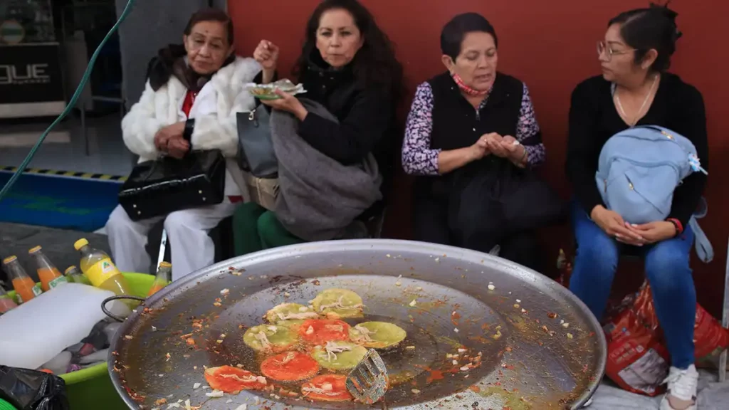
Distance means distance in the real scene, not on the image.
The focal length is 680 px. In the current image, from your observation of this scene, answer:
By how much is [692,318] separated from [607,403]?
18.0 inches

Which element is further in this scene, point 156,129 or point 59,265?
point 59,265

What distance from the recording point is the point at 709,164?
290 centimetres

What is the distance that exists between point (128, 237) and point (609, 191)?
2.06 metres

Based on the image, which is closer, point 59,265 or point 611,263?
point 611,263

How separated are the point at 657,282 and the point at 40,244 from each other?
345 cm

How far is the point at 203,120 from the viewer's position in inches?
118

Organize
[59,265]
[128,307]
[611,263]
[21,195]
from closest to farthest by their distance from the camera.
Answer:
[128,307] → [611,263] → [59,265] → [21,195]

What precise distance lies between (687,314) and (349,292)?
1509 millimetres

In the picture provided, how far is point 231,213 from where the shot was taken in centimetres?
313

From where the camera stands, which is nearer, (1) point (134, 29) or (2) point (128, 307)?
(2) point (128, 307)

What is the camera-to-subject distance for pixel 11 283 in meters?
2.73

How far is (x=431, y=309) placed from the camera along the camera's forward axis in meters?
1.61

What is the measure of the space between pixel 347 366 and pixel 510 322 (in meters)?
0.38

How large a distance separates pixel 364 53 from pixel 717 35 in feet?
4.74

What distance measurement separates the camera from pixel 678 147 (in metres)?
2.48

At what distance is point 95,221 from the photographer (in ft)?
15.0

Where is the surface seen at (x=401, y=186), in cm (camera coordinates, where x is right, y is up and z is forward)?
(19, 9, 339)

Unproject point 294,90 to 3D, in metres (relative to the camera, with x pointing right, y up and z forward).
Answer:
(-0.29, 0.47, 2.82)

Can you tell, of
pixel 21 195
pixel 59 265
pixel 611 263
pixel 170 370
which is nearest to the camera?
pixel 170 370

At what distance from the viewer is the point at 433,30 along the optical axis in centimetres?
315

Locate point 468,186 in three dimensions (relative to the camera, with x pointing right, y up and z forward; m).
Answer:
(0.42, 0.07, 2.76)

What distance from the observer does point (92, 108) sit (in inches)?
290
